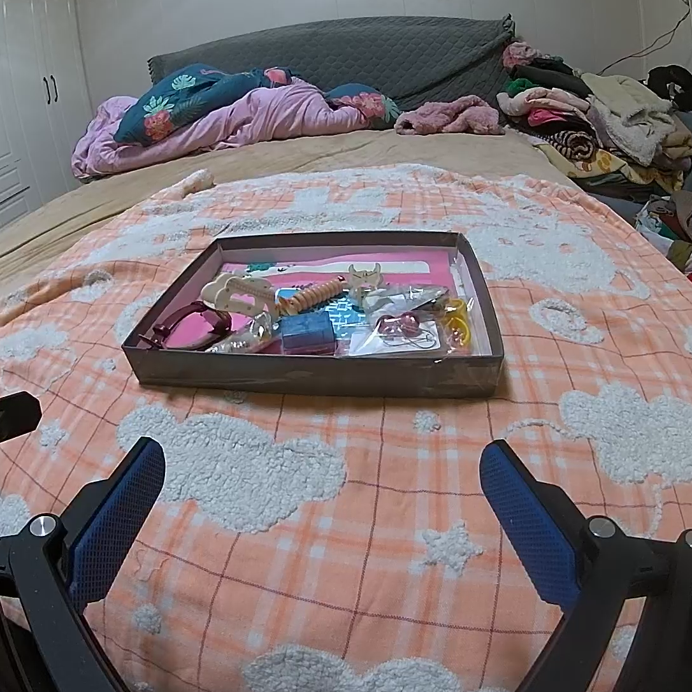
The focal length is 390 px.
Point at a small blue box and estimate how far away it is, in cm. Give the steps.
Position in the image: (306, 332)
Endpoints: (280, 334), (334, 331)
Size in pixels = √((334 − 280)² + (334 − 331)²) = 54 px
Physical size ≈ 4.4 cm
Distance from the camera = focal length × physical size / size in pixels = 390 × 4.4 / 54 = 31.8 cm
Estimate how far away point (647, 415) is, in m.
0.223
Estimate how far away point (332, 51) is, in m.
1.696
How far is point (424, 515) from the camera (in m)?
0.206
